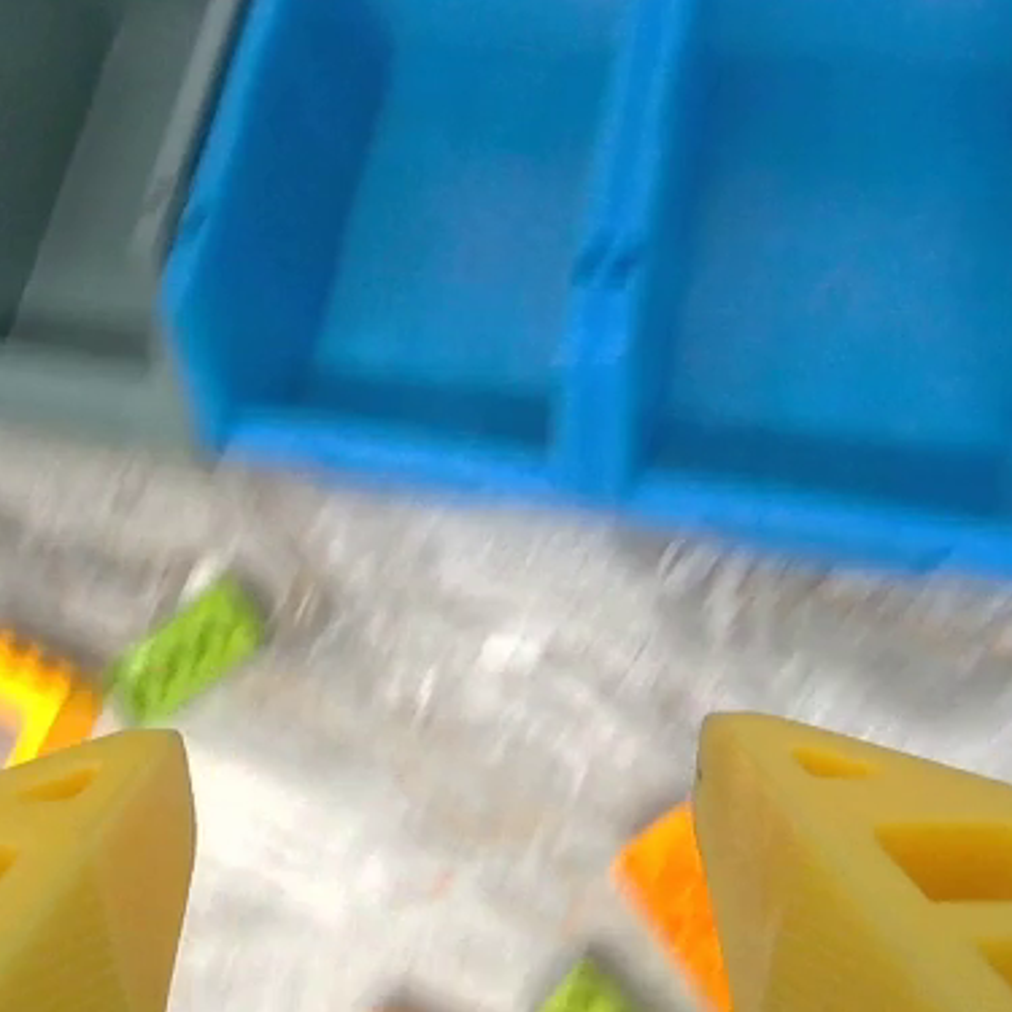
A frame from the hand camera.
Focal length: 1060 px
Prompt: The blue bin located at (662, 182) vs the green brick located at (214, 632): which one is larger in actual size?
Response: blue bin

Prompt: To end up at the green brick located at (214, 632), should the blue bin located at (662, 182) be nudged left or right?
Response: left

